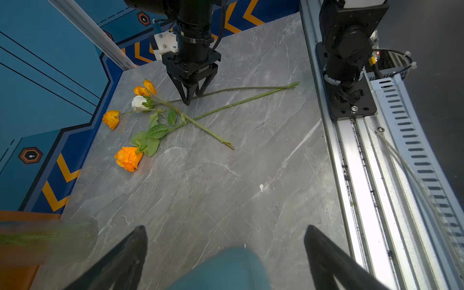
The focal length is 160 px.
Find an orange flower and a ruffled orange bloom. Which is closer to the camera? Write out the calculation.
Orange flower: at (128, 159), depth: about 41.3 cm
Ruffled orange bloom: at (148, 85), depth: about 54.7 cm
Depths: 41.3 < 54.7
Closer to the camera: orange flower
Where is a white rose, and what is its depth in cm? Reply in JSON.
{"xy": [137, 107], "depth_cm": 49.6}
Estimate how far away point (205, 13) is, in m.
0.242
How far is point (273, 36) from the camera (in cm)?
46.5
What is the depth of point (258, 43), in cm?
47.5
